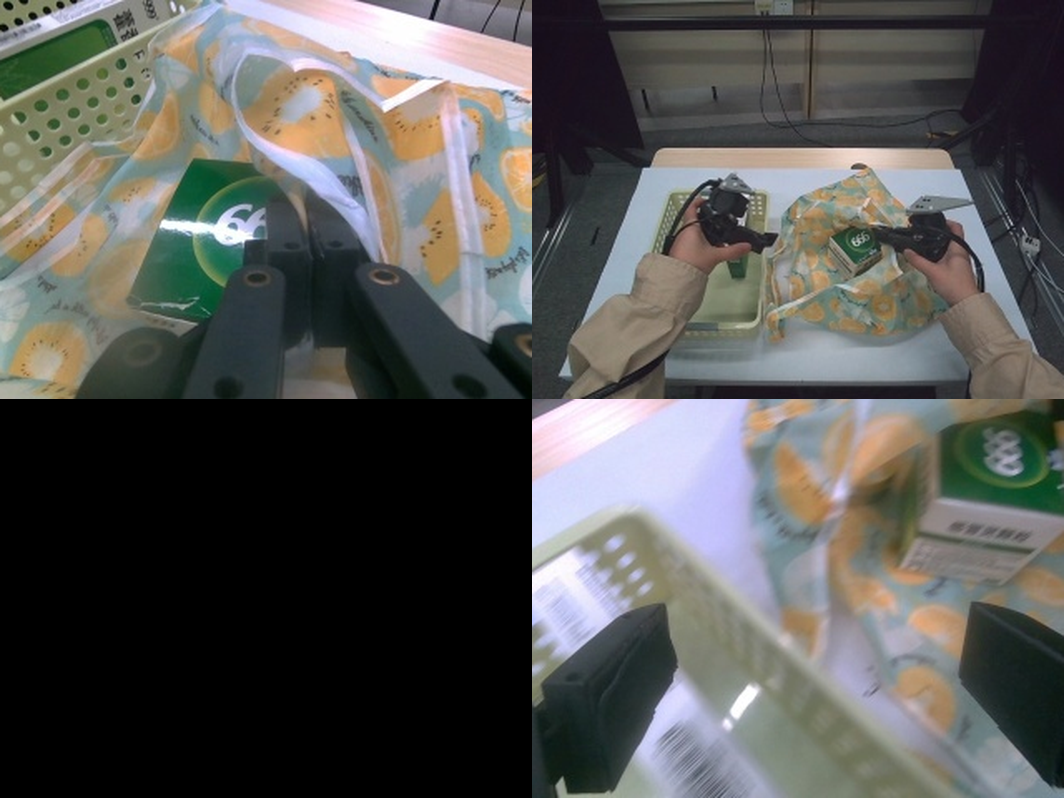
Which one's nearer, the surface at (x=783, y=616) or the bag @ (x=828, y=506)? -> the bag @ (x=828, y=506)
Roughly how far is the bag @ (x=828, y=506) from the surface at (x=983, y=481) in the actual scene? [inches] -> 4.0 inches
what's the real distance the surface at (x=886, y=622) to the surface at (x=679, y=477)
[inches] -> 8.0 inches
Depth comparison between the surface at (x=983, y=481) and the surface at (x=906, y=491): which is farther? -> the surface at (x=906, y=491)
I want to know how far the surface at (x=743, y=647) is from the camera. [inches] -> 7.6 inches
Guess how far the surface at (x=1043, y=449) is from the lens. [inches] -> 8.8 inches
